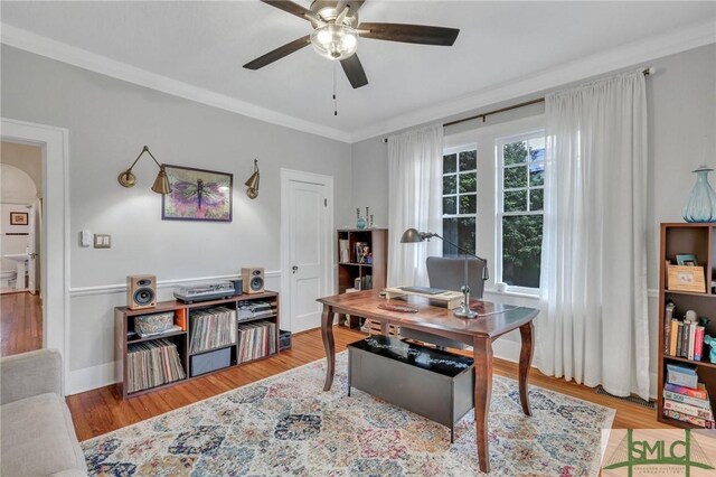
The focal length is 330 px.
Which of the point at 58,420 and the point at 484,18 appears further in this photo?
the point at 484,18

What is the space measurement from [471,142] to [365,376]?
261 centimetres

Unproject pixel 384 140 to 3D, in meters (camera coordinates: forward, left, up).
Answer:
(4.31, -0.34, 1.27)

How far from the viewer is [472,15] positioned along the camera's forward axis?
7.11 feet

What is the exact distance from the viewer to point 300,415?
229 cm

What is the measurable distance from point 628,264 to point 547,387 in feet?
3.78

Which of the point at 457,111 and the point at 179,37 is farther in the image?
the point at 457,111

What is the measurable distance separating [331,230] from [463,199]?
5.92 feet

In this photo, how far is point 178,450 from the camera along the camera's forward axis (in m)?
1.92

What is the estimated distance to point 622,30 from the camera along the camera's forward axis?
2334 mm

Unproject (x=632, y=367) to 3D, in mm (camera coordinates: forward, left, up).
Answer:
(2551, -2114, -995)

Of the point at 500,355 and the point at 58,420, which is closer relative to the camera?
the point at 58,420

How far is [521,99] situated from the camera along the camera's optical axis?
3.16 metres

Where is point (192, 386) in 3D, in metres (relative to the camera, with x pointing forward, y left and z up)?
(2.77, 1.38, -1.24)

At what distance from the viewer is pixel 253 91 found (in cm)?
331

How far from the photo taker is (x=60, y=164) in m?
2.55

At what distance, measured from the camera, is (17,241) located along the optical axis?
7262mm

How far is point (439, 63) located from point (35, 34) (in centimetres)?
300

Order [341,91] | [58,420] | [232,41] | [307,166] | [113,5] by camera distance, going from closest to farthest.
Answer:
[58,420] → [113,5] → [232,41] → [341,91] → [307,166]

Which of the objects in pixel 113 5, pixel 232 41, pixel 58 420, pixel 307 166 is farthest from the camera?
pixel 307 166

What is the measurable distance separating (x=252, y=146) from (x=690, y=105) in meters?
3.81

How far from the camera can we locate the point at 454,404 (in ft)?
6.48

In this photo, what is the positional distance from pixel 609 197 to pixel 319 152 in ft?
10.4
